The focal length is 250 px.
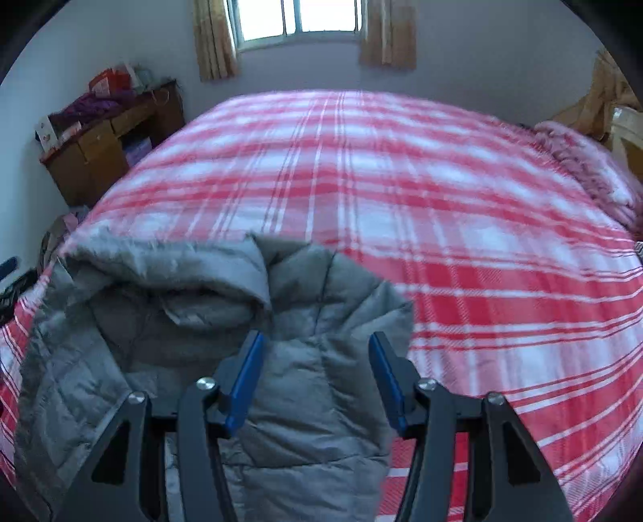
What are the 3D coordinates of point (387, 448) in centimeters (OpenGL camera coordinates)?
(4.3, -10.3, -11.5)

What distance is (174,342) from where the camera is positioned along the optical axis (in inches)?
6.85

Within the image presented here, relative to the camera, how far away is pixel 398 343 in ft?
0.489

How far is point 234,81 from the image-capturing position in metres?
1.369

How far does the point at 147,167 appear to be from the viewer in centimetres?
46.8

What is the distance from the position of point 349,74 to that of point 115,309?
6.013 ft

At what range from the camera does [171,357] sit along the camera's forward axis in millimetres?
167

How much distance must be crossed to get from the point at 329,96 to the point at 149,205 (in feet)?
2.480

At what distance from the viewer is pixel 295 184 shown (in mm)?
337

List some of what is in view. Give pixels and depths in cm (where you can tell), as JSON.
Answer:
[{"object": "pink blanket", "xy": [582, 169]}, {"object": "grey quilted puffer jacket", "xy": [305, 385], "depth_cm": 13.9}, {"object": "curtained window", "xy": [297, 20]}]

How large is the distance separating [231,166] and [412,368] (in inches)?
16.86

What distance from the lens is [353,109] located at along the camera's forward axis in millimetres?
602

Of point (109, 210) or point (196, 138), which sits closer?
point (109, 210)

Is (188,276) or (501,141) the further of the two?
(501,141)

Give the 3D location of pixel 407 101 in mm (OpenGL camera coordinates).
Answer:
(356, 660, -726)

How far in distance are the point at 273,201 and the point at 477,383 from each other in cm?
30.8

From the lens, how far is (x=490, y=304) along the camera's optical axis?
0.656 feet

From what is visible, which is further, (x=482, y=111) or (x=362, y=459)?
(x=482, y=111)
